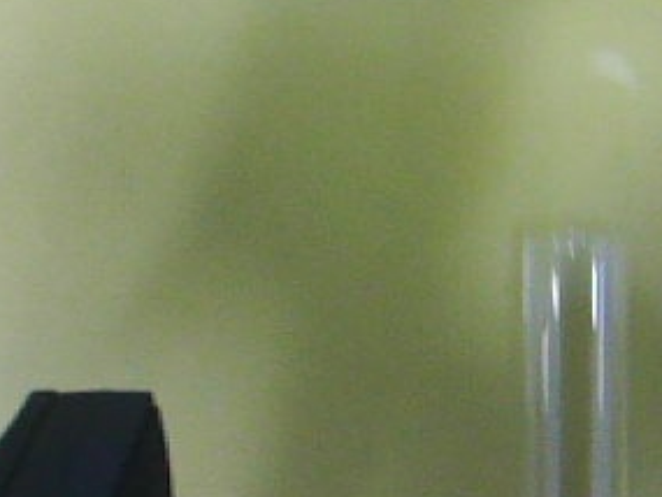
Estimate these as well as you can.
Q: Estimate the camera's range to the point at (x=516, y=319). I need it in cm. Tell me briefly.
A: Looks like 20.1 cm.
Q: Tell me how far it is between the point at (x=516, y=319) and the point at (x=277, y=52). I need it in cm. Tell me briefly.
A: Around 6.6 cm.
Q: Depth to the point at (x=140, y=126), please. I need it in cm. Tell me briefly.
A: Roughly 21.7 cm from the viewpoint.
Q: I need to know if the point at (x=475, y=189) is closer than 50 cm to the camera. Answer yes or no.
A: Yes.
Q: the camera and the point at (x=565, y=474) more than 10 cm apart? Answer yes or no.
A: Yes.
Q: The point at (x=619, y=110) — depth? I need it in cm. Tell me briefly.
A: The depth is 19.9 cm.
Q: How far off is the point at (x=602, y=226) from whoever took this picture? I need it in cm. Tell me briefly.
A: It's 19.9 cm away.
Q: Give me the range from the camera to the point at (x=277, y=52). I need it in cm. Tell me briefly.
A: It's 21.3 cm away.
